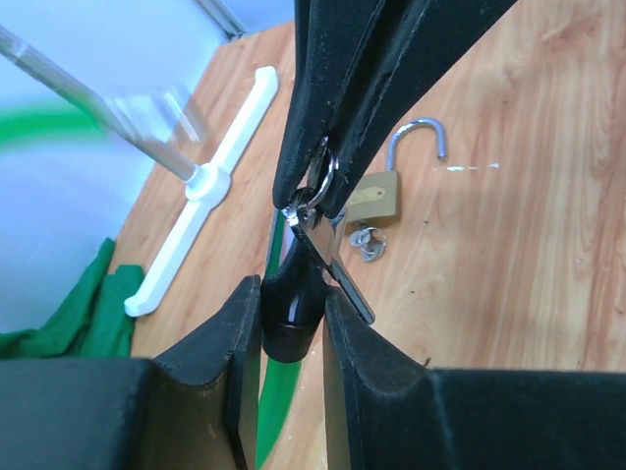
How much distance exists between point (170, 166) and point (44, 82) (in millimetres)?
153

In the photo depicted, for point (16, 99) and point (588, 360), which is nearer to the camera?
point (588, 360)

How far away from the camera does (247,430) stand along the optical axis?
0.313 feet

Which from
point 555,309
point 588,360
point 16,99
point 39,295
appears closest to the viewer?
point 588,360

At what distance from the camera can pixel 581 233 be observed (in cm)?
28.5

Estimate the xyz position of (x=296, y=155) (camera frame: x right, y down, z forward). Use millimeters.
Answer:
(-4, -19, 100)

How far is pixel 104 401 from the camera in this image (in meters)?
0.03

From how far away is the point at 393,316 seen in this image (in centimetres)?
33.4

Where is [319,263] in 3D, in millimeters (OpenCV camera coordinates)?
(2, 8, 122)

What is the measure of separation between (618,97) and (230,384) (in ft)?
1.18

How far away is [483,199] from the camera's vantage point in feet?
1.11

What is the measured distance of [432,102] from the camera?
0.42 meters

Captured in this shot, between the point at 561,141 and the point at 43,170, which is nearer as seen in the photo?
the point at 561,141

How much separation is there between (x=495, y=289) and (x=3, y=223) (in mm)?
621

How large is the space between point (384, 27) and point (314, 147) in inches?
1.15

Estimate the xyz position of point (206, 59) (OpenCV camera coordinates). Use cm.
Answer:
(-20.3, -33.3, 80.0)

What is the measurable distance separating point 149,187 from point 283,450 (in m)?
0.49

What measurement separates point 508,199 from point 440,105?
0.13 metres

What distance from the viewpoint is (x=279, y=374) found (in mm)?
152

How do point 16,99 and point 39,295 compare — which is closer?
point 16,99

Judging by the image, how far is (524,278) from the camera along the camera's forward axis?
29.2cm

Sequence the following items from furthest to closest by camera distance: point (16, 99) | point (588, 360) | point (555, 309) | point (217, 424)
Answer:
point (16, 99) → point (555, 309) → point (588, 360) → point (217, 424)

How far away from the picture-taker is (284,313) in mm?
129
